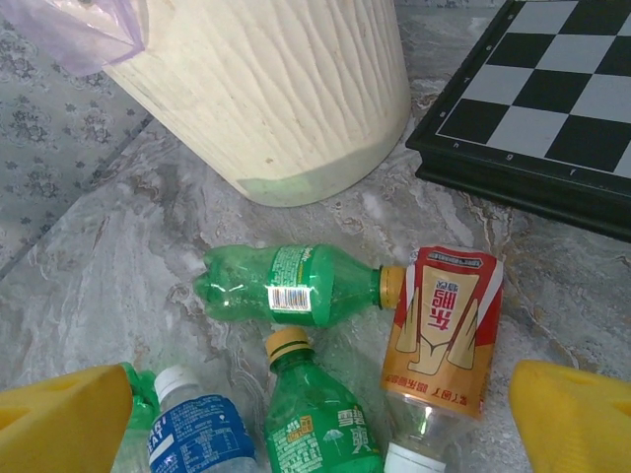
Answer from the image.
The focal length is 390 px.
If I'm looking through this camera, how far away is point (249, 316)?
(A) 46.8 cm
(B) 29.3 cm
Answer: B
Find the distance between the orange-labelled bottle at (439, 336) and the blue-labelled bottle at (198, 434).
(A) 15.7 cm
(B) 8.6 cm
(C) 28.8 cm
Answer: A
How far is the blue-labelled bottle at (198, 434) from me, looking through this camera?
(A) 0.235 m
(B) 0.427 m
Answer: A
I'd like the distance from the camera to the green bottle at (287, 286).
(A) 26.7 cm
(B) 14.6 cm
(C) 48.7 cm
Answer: A
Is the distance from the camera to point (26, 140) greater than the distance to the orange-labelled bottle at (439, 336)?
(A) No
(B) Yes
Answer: B
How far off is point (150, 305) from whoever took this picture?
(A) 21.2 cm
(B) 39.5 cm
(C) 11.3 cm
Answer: B
